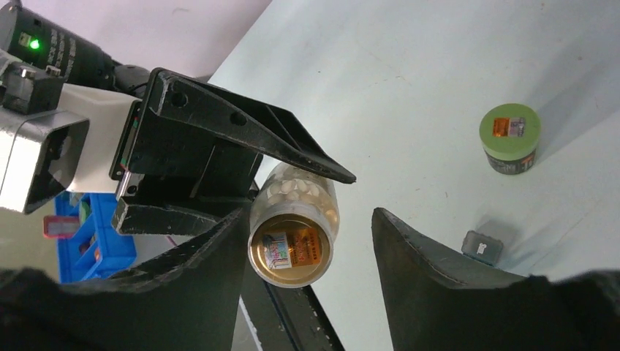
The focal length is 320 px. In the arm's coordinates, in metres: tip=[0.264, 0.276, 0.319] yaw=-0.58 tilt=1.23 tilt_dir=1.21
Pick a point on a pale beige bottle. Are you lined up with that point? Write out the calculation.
Pale beige bottle: pixel (293, 216)
Where the gripper would land if it went straight down: (311, 213)
Gap right in the picture ≈ -0.002 m
Gap up in the picture ≈ -0.002 m
Picture right, in the arm's axes = (cos(yaw), sin(yaw)) = (cos(-0.58), sin(-0.58)) = (0.836, -0.548)
Picture up, in the arm's axes = (-sin(yaw), cos(yaw)) = (0.548, 0.836)
Move = gap right * picture right + gap up * picture up = -0.002 * (0.836, -0.548) + (-0.002) * (0.548, 0.836) = (-0.003, -0.001) m
Target = tip + move = (0.264, 0.276) + (-0.003, -0.001) = (0.261, 0.275) m
Length of the move = sqrt((-0.003)^2 + (-0.001)^2) = 0.003 m
Lined up (within 0.02 m)? 0.003 < 0.02, so yes
